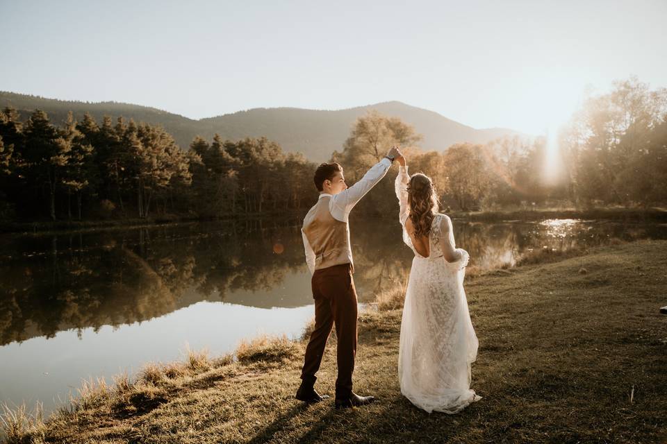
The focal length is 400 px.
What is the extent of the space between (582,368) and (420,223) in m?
2.73

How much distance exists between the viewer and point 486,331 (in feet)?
23.3

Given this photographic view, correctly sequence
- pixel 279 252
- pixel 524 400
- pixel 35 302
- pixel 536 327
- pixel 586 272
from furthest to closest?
pixel 279 252 > pixel 35 302 > pixel 586 272 > pixel 536 327 > pixel 524 400

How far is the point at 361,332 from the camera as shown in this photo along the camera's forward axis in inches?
332

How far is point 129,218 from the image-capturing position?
4628 cm

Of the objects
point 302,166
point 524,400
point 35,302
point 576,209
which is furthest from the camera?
point 302,166

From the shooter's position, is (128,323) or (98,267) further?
(98,267)

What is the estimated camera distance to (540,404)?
397 cm

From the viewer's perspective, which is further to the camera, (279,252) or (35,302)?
(279,252)

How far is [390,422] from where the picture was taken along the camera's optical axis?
3.92 m

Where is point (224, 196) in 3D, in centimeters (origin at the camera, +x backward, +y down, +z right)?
(-5616, -356, -1526)

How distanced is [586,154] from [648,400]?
131 ft

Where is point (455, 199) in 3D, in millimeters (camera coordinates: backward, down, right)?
(-50719, -2862, 15454)

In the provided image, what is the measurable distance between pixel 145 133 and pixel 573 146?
160 feet

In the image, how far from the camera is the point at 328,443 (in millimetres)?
3678

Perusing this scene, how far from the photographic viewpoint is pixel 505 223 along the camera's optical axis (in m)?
36.1

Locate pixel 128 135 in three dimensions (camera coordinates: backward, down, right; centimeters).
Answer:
(-4672, -1010, -2389)

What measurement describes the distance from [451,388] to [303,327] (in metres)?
6.74

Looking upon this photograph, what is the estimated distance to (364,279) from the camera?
1596 centimetres

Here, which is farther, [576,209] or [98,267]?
[576,209]

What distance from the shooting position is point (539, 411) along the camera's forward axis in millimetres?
3828

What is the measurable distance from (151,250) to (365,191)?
994 inches

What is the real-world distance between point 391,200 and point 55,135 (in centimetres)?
3499
